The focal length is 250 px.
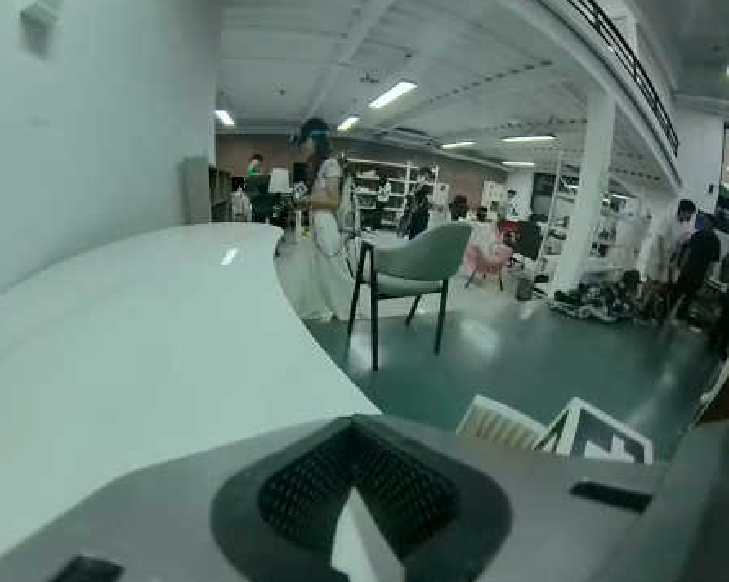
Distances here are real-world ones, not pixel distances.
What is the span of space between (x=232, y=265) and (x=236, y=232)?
0.297 meters

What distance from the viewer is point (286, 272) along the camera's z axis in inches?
120.89

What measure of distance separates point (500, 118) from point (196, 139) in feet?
16.487

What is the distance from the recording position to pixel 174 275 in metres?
0.311

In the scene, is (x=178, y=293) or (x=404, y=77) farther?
(x=404, y=77)

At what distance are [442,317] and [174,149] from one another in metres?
1.710

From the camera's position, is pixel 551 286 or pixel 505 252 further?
pixel 505 252

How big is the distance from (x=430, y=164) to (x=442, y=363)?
494.3 centimetres

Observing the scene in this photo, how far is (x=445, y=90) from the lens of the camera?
126.69 inches

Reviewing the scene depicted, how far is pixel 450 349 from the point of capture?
150.2cm

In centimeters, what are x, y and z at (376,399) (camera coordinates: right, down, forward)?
(5.9, 49.4, 106.9)

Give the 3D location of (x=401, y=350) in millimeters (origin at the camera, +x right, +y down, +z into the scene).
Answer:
(219, 353, 1439)

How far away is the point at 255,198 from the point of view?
3.187 metres

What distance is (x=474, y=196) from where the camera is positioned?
5220mm

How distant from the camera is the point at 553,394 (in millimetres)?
1157

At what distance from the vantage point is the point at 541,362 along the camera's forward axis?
4.716 feet

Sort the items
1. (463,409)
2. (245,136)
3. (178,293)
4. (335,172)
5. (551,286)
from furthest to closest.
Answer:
(245,136)
(551,286)
(335,172)
(463,409)
(178,293)

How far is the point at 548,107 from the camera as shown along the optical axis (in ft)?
9.556

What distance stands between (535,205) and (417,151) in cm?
290.0

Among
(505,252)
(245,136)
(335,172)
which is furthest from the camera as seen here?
(245,136)

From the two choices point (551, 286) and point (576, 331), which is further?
point (551, 286)

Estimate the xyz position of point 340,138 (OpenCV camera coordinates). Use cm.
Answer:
(-46.8, -324.2, 474.8)

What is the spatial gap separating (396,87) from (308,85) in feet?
5.154
